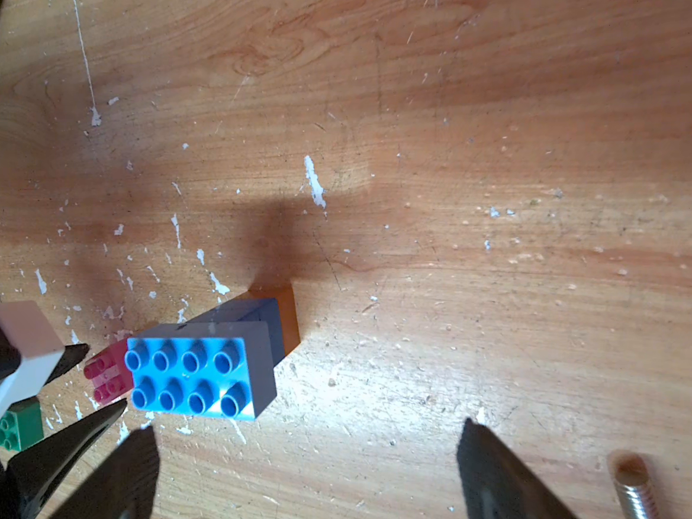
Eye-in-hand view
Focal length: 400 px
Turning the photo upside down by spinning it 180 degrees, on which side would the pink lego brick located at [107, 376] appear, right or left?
right

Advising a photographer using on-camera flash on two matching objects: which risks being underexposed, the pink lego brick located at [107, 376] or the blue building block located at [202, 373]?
the pink lego brick

